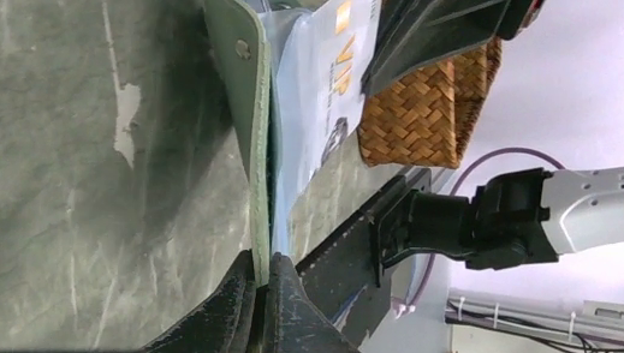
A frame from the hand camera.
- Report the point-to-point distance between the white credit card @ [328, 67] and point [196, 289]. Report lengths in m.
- About 0.128 m.
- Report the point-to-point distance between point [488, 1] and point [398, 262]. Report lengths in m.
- About 0.317 m.
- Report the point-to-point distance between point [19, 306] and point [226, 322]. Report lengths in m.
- About 0.112 m.
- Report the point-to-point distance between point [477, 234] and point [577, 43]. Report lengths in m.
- About 0.372 m.
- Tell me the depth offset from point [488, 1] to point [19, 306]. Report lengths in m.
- About -0.075 m.
